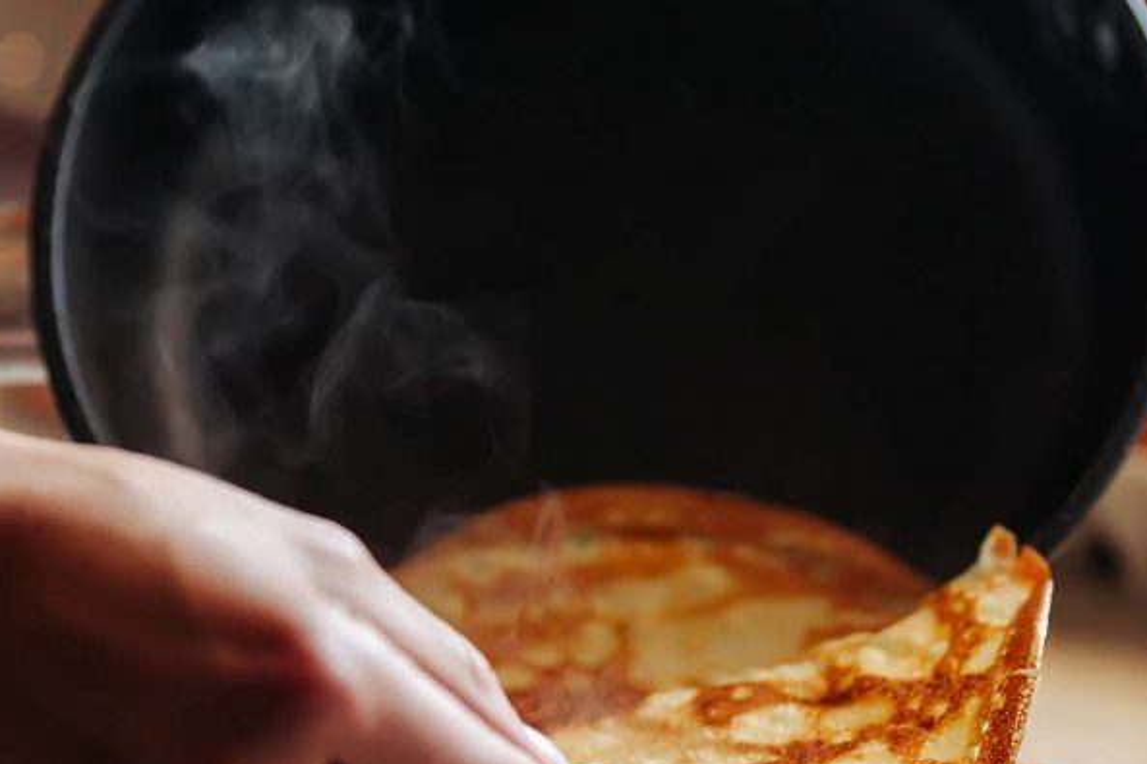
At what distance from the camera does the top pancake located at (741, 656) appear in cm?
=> Around 74.6 centimeters.
